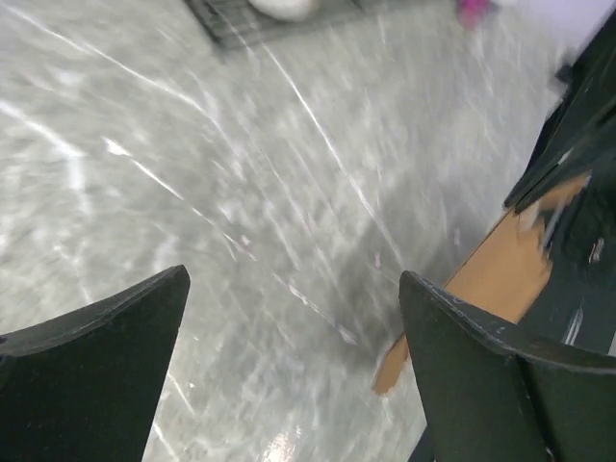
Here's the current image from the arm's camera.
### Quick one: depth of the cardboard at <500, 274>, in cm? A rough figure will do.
The cardboard at <500, 274> sits about 28 cm away.

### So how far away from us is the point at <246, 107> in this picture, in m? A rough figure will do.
Its depth is about 0.43 m.

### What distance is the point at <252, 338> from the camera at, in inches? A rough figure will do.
I'd estimate 14 in.

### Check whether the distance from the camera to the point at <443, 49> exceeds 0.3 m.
yep

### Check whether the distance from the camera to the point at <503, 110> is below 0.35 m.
nope

